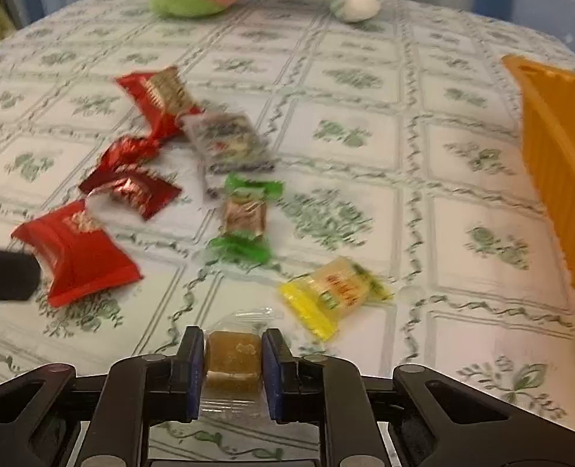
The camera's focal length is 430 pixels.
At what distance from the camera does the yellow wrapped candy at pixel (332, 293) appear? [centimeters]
About 18.4cm.
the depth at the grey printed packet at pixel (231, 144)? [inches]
About 9.6in.
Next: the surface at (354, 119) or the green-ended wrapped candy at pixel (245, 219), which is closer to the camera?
The green-ended wrapped candy at pixel (245, 219).
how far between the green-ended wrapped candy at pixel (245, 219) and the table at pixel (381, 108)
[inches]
About 6.6in.
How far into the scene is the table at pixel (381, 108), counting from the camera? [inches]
About 12.6in.
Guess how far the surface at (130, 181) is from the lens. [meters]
About 0.228m.
